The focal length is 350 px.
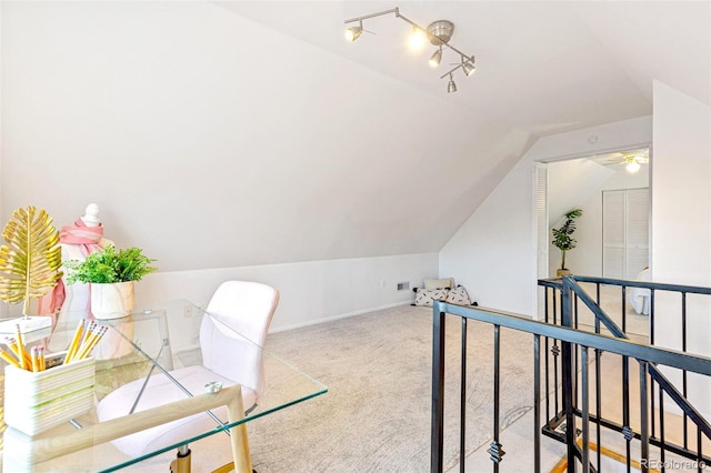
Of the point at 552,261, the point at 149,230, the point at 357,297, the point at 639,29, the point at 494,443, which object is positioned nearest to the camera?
the point at 494,443

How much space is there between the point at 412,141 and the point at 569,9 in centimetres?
168

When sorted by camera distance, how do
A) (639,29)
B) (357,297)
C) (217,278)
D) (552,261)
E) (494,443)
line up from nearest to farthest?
(494,443)
(639,29)
(217,278)
(357,297)
(552,261)

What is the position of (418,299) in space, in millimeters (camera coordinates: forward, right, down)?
(5105, 916, 916)

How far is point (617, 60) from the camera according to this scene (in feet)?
7.69

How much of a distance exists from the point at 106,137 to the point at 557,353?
2.92 m

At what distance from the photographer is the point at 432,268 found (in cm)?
560

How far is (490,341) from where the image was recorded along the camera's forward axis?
3543 millimetres

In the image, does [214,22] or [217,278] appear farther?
[217,278]

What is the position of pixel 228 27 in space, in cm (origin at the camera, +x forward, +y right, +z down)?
(195, -71, -117)

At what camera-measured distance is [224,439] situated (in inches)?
75.3

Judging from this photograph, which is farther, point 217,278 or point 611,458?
point 217,278

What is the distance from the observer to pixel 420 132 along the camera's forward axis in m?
3.34

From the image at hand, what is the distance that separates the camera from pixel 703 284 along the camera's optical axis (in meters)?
2.21

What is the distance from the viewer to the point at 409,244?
5047 mm

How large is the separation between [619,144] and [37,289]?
4.91 metres

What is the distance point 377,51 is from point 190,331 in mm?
2023

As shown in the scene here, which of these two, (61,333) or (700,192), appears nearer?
(61,333)

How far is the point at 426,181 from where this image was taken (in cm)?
405

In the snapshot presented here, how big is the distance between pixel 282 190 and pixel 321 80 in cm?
105

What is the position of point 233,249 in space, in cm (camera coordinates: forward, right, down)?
(340, -118, 12)

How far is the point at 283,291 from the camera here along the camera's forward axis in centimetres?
396

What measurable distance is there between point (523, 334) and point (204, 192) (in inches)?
135
